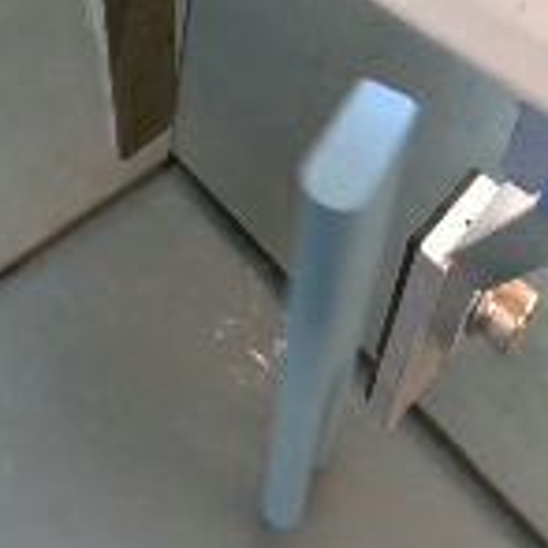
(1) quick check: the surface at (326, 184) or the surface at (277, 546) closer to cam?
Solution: Weighing the surface at (326, 184) against the surface at (277, 546) for camera distance, the nearer is the surface at (326, 184).
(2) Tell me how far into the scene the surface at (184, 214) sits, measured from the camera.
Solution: The distance between the lens and the surface at (184, 214) is 15.2 in.
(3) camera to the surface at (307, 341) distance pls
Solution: The image puts the surface at (307, 341) at a depth of 7.9 in.
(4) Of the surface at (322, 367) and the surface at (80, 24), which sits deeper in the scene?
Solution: In terms of distance to the camera, between the surface at (322, 367) and the surface at (80, 24) the larger belongs to the surface at (80, 24).
